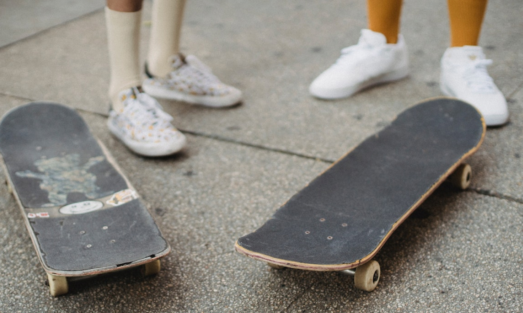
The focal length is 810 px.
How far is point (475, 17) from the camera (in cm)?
191.4
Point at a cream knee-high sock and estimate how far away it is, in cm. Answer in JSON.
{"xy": [123, 52], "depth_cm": 184.8}
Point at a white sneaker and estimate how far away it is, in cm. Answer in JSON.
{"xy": [192, 84], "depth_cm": 204.1}
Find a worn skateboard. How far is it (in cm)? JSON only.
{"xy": [371, 192], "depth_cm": 154.9}
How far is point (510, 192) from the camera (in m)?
1.656
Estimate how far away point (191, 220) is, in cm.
161.7
